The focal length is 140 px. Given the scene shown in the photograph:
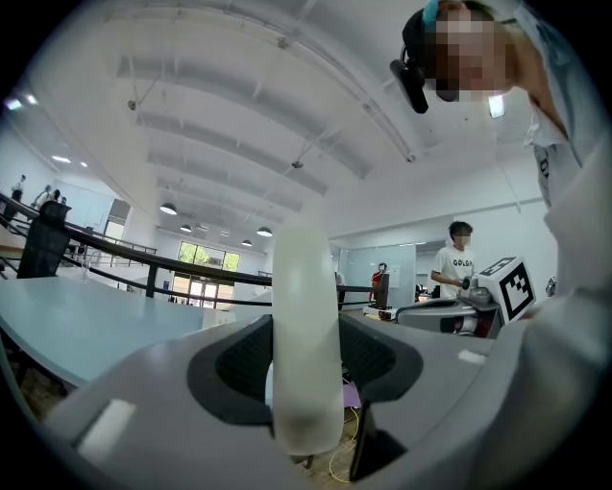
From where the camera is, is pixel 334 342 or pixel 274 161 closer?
pixel 334 342

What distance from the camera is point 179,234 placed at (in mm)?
5662

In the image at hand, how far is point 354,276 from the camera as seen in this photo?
5.249 meters

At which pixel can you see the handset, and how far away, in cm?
(306, 335), 10.0 cm

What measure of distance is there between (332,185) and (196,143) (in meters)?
4.076

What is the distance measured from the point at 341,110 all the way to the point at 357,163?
4.619ft

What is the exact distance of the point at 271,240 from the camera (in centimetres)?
730.2

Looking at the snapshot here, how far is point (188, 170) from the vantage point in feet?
11.848

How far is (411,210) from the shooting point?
2291 mm

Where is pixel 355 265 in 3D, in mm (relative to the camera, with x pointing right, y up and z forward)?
(1909, -793, 5351)

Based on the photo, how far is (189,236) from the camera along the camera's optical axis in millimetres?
5915

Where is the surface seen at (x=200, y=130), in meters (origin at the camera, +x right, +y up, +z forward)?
(-2.567, 2.795, 2.489)

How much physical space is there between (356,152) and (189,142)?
4.279 meters

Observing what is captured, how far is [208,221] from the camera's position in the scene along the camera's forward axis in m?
6.217

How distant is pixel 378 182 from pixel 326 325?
3702mm

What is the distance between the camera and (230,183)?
14.395 feet

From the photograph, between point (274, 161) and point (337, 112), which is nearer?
point (337, 112)

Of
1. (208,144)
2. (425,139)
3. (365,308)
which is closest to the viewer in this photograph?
(365,308)
